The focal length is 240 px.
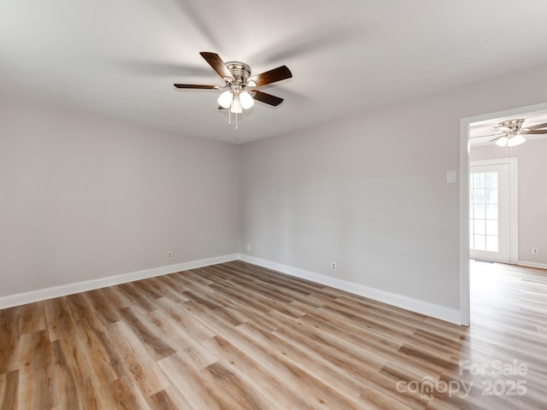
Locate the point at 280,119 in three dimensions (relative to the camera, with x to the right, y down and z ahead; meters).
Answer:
(0.11, -1.31, 3.71)

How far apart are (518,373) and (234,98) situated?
10.7 feet

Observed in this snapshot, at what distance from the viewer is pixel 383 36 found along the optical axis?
183 centimetres

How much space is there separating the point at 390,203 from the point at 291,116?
1859mm

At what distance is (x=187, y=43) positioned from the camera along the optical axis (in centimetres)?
193

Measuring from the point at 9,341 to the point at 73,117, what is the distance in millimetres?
2818

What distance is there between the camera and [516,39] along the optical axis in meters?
1.86

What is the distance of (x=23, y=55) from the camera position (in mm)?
2098

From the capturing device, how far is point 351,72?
7.72ft

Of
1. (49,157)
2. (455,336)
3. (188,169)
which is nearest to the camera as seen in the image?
(455,336)

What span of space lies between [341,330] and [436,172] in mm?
2071

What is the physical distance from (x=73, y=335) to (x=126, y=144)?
2754 millimetres

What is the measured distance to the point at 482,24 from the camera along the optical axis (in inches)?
66.9

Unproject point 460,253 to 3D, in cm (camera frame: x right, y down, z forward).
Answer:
(202, 52, 263)

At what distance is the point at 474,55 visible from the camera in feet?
6.79

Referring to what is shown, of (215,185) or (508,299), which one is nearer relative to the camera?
(508,299)

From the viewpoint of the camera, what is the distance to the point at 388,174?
3188mm

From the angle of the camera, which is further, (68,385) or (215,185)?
(215,185)

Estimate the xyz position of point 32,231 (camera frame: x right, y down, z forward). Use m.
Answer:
(-3.16, 0.35, 3.19)

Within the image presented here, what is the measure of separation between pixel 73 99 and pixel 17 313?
2659mm

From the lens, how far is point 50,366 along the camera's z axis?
1.96m

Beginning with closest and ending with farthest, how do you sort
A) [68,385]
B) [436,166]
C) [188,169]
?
[68,385], [436,166], [188,169]

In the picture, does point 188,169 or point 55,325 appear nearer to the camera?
point 55,325
